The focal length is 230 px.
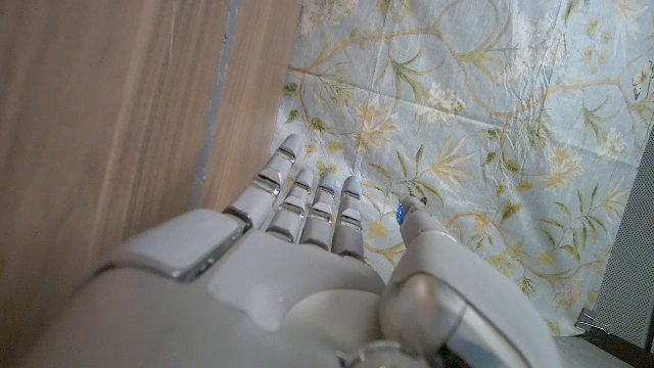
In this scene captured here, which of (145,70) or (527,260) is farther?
(527,260)

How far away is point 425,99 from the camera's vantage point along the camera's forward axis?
46.9 cm

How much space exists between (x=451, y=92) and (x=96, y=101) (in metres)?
0.529

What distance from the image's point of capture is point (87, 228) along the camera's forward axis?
0.111m

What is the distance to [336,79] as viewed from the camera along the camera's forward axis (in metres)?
0.461

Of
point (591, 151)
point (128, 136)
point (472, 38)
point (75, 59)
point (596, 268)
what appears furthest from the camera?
point (596, 268)

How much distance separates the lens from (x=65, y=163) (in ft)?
0.312

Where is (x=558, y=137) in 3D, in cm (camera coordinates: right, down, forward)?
(49.3, -10.9, 49.3)

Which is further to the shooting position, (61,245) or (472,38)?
(472,38)

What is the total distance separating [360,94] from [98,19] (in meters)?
0.418

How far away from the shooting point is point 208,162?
0.218 m

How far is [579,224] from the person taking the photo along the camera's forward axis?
539mm

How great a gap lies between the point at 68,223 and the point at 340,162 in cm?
41.7

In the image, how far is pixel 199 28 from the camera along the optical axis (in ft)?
0.530

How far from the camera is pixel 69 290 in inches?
4.30

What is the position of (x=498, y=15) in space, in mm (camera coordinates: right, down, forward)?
(325, -317, 442)

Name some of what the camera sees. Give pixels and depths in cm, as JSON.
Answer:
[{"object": "floral curtain", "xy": [460, 123], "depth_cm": 47.9}]

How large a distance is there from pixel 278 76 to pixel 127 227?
1.109 feet
